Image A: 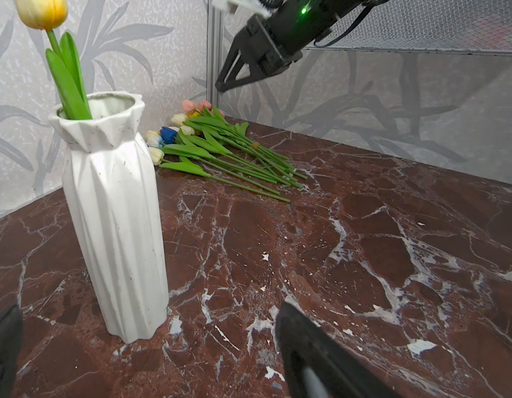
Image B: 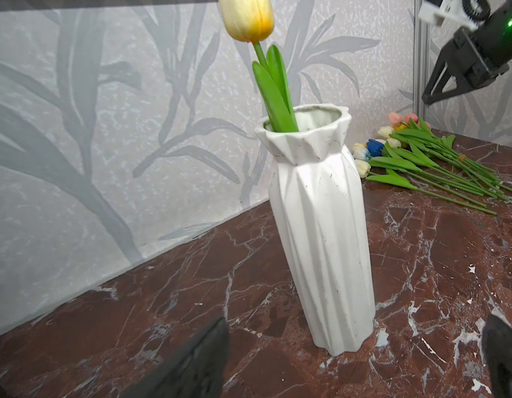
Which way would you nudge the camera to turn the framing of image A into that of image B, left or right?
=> left
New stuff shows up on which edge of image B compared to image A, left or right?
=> left
